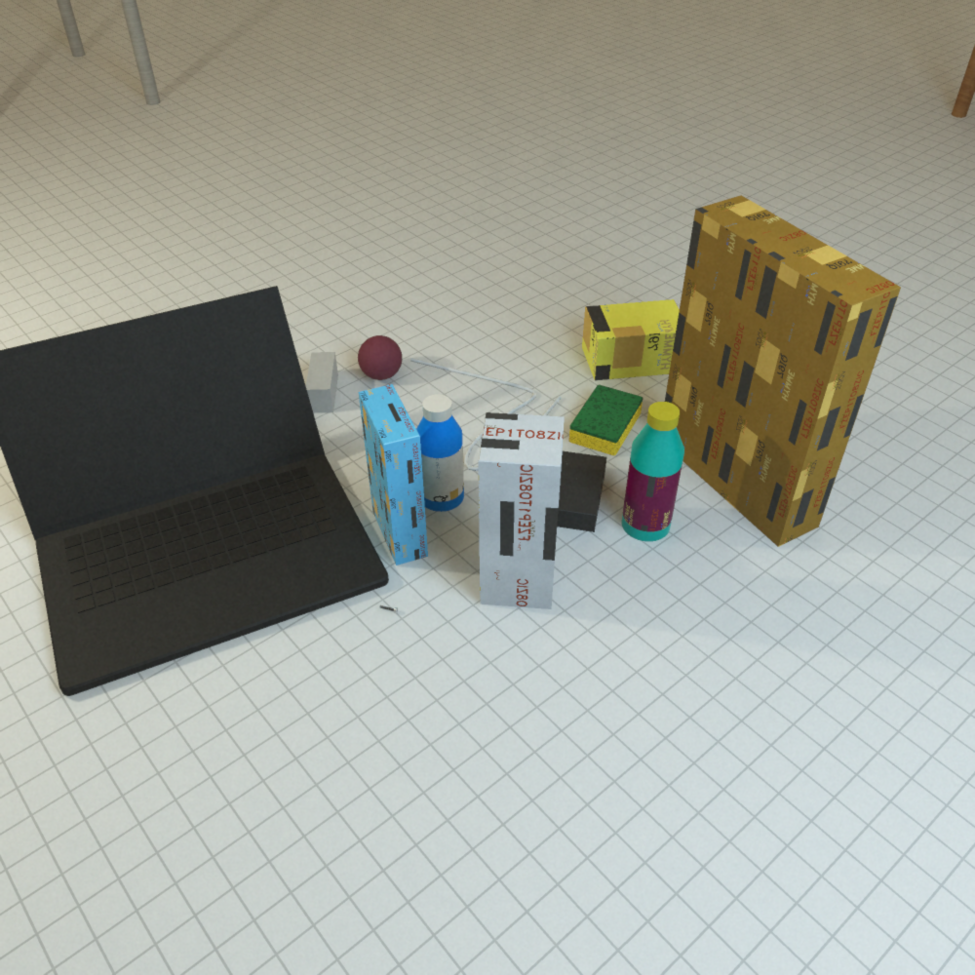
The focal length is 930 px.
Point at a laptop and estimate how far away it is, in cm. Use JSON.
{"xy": [175, 486], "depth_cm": 101.7}
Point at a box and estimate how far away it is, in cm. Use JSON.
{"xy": [394, 473], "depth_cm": 87.6}
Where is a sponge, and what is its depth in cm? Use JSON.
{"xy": [605, 419], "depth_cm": 109.4}
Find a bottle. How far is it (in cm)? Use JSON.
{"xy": [653, 475], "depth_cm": 92.1}
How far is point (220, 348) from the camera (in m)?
1.014
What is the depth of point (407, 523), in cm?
92.5
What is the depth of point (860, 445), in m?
1.100
